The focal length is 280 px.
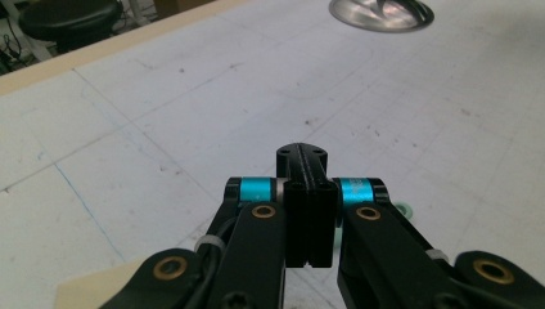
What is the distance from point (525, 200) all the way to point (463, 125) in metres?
0.077

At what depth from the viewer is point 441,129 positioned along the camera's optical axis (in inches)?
9.40

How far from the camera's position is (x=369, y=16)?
0.393m

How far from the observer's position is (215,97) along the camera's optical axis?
27.1cm

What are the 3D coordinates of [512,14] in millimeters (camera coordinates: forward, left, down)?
(401, -346, -202)

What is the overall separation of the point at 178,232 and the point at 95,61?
0.844 ft

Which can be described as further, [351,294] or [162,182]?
[162,182]

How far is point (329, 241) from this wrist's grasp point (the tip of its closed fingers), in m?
0.039

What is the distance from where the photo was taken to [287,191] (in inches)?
3.07

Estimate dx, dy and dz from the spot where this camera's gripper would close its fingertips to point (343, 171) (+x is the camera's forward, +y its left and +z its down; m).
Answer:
(0.095, -0.044, 0.005)

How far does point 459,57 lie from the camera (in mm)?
321

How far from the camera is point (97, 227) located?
0.179 metres

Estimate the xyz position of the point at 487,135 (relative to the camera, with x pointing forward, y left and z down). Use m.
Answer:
(0.234, -0.182, -0.016)

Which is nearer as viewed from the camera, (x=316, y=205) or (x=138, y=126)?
(x=316, y=205)

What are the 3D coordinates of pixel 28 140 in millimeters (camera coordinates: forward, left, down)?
(232, 204, -11)

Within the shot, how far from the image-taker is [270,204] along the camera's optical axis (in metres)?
0.073

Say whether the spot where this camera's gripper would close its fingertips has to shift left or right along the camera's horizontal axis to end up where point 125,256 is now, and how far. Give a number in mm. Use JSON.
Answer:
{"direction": "left", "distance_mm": 97}

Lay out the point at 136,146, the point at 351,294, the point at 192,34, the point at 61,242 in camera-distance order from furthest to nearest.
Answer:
the point at 192,34, the point at 136,146, the point at 61,242, the point at 351,294

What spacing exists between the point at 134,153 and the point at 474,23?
0.457 meters

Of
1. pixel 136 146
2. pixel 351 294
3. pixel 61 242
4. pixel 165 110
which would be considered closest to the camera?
pixel 351 294

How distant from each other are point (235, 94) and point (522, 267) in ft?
0.810

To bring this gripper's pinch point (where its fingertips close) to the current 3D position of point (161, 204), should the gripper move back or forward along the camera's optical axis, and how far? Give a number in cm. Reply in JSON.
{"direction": "forward", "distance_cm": 7.7}

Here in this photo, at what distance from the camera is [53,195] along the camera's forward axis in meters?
0.195

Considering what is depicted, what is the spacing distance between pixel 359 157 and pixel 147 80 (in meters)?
0.228

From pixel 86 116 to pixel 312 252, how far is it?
0.258 metres

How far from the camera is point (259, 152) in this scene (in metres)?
0.222

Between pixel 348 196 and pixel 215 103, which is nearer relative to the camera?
pixel 348 196
